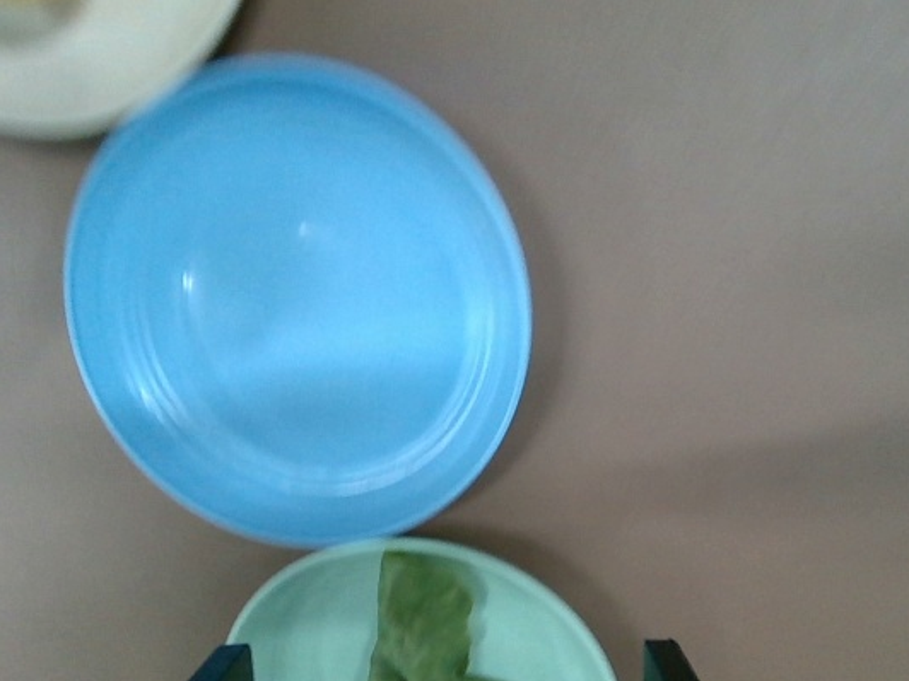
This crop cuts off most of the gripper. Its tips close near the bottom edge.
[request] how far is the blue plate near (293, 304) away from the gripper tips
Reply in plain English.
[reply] From the end effector fingertips to the blue plate near (293, 304) it is 18 centimetres.
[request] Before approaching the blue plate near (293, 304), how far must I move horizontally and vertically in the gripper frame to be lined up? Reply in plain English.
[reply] To center the blue plate near (293, 304) on the tool axis, the gripper moves 8 centimetres to the left and 9 centimetres up.
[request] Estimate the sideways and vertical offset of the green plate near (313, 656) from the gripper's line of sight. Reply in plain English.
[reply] The end effector points straight at the green plate near (313, 656) after shifting 8 centimetres to the left and 8 centimetres down.
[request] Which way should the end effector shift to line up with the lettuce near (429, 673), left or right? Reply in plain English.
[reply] To bring the tool in line with the lettuce near (429, 673), nudge it left.
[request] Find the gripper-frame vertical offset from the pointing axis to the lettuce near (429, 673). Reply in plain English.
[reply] Seen from the wrist camera, the lettuce near (429, 673) sits off the gripper axis vertically, at 7 centimetres down.
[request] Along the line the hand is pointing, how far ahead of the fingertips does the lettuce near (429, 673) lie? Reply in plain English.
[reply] Moving straight along its axis, the tool tip reaches the level of the lettuce near (429, 673) after 13 centimetres.
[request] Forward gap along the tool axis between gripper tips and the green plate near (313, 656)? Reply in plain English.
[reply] Only counting the approach direction, the green plate near (313, 656) is forward of the fingertip plane by 16 centimetres.
